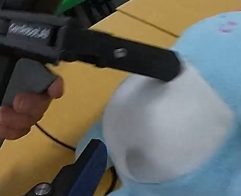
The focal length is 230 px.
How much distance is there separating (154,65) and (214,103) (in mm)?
37

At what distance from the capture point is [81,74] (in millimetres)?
358

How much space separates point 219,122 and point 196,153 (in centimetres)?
2.0

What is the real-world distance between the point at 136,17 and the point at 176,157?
35.7cm

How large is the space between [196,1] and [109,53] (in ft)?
1.123

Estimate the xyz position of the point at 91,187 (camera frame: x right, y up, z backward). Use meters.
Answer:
(-0.015, -0.040, -0.097)

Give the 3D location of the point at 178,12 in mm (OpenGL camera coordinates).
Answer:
(98, 149, -373)

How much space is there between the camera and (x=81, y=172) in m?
0.090

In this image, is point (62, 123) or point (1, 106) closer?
point (1, 106)

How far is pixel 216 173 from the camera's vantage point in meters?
0.108

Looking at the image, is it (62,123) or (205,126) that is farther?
(62,123)

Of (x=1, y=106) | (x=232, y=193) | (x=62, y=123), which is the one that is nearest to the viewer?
(x=232, y=193)

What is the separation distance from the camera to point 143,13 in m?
0.418

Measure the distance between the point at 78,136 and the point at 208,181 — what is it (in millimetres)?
185

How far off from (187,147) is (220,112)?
0.024 metres

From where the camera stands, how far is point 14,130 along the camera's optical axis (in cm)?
16.3

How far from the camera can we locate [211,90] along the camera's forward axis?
113mm

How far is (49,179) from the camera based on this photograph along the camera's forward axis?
24.3 cm

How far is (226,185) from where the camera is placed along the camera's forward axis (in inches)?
4.28

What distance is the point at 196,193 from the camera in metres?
0.111

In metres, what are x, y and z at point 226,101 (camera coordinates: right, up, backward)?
(0.054, -0.002, -0.109)

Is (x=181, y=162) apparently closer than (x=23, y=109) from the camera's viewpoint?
Yes

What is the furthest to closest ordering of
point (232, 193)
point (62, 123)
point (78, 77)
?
1. point (78, 77)
2. point (62, 123)
3. point (232, 193)
